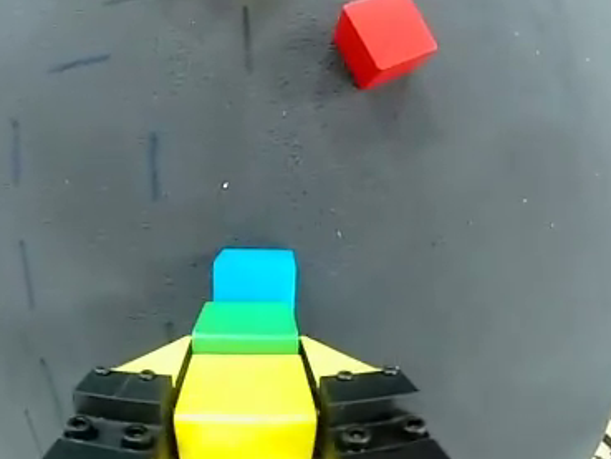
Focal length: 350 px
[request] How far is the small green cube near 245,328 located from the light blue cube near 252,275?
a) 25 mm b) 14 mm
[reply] a
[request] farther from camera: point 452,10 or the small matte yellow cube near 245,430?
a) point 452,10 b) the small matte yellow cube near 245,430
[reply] a
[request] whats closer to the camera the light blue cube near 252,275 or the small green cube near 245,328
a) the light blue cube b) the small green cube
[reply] b
